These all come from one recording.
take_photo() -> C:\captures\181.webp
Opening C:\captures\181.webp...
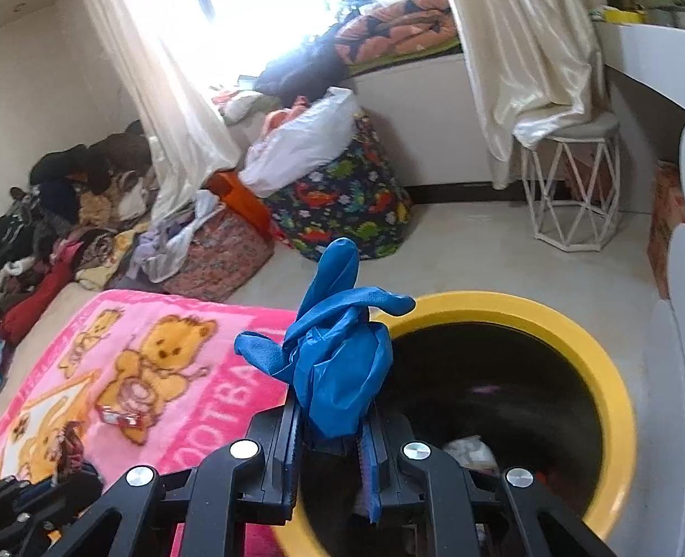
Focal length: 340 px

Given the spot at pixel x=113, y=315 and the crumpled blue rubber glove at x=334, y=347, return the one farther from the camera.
The spot at pixel x=113, y=315
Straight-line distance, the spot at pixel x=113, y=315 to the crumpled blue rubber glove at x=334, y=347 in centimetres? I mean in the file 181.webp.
Around 76.4 cm
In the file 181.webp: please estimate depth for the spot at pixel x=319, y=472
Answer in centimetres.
Around 25.4 cm
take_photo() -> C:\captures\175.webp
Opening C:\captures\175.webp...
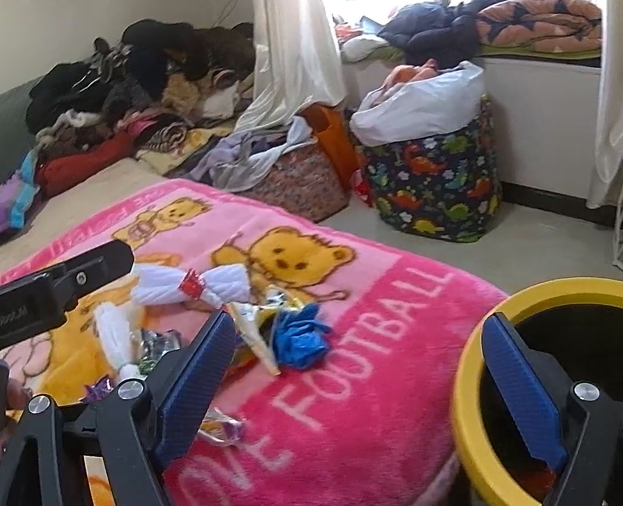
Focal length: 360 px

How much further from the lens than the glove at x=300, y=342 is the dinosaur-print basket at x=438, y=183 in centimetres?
Around 82.7 cm
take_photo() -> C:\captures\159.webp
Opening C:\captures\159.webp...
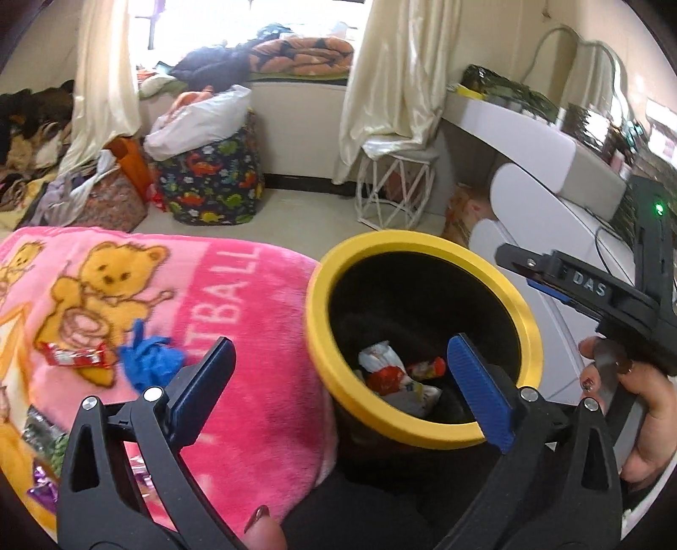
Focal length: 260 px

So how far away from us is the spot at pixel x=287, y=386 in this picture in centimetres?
Around 21.0 cm
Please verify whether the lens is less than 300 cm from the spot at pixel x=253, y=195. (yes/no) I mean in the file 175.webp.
Yes
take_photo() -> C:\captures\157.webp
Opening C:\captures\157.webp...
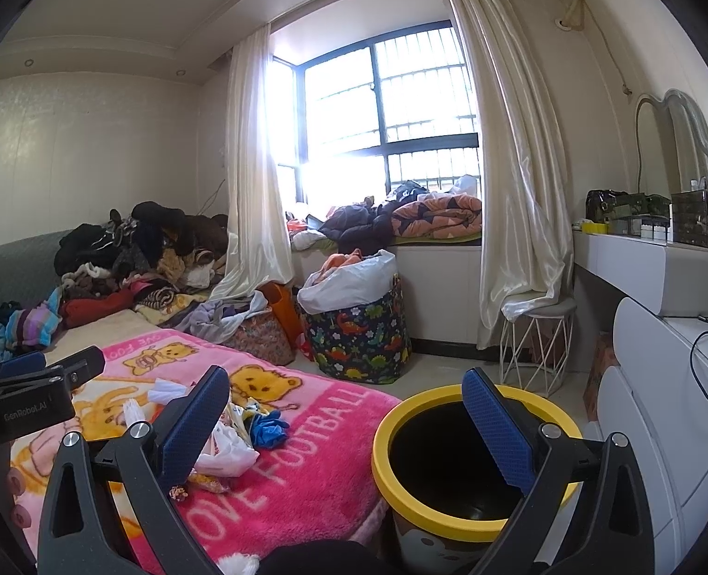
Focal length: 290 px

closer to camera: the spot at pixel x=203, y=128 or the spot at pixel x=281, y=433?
The spot at pixel x=281, y=433
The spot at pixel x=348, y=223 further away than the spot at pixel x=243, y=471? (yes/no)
Yes
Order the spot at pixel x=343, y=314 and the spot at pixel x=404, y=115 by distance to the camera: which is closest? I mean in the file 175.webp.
The spot at pixel x=343, y=314
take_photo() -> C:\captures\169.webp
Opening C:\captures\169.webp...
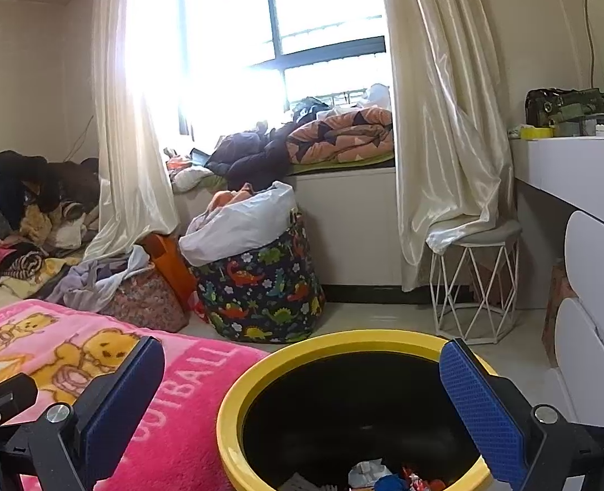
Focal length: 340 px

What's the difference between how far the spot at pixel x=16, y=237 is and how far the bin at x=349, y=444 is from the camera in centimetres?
Around 92.8 cm
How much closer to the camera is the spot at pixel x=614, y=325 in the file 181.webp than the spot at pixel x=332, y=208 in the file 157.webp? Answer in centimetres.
163.2 cm
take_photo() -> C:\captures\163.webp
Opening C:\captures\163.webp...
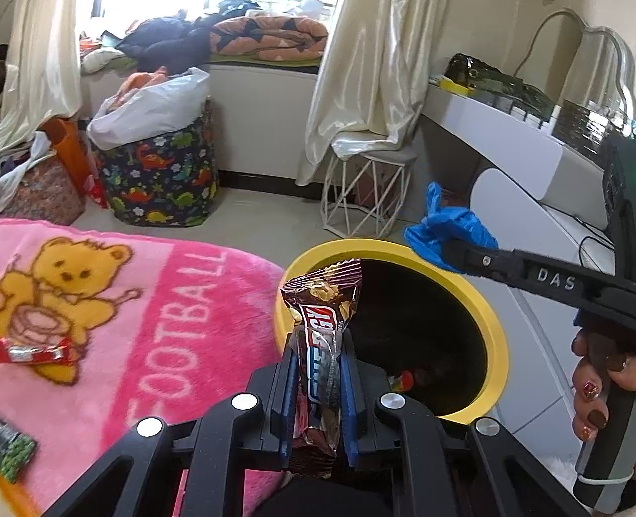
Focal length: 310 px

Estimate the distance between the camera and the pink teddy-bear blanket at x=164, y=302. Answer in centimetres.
Around 29.7 cm
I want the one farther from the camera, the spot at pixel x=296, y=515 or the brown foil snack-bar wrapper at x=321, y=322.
The spot at pixel x=296, y=515
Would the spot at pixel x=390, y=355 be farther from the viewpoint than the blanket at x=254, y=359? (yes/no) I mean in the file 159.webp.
Yes
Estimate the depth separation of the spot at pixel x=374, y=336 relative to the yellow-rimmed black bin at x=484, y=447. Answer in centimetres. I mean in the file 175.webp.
Around 15.1 cm
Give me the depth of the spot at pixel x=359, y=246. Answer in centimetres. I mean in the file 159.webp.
Around 31.2 cm
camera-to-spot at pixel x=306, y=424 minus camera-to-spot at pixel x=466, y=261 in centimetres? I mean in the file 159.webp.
Around -13.0 cm
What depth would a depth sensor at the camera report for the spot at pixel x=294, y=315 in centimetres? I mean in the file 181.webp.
Around 41.5 cm
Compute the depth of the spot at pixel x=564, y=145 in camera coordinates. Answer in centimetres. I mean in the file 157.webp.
Around 100.9 cm
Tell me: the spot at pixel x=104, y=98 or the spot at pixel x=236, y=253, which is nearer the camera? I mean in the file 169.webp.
The spot at pixel x=236, y=253
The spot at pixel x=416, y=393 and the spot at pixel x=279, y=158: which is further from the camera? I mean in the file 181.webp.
The spot at pixel x=279, y=158
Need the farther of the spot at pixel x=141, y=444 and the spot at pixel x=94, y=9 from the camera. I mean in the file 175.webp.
The spot at pixel x=94, y=9
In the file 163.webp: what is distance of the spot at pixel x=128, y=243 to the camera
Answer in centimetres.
Around 35.3 cm
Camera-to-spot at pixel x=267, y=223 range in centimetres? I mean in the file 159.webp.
Around 122.7 cm
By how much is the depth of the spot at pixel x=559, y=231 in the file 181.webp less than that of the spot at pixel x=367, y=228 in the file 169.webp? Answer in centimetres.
57.7 cm
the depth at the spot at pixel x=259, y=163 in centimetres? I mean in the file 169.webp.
Around 156.6 cm
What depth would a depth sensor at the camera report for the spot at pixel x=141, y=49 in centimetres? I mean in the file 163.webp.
Around 104.5 cm
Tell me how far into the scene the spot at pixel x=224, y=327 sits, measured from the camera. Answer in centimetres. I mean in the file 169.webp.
Around 143.1 cm
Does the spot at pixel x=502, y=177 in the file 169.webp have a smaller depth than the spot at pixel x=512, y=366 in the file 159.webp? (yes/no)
No
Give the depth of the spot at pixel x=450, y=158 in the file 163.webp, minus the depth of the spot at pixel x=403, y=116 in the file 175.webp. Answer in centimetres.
31.7 cm
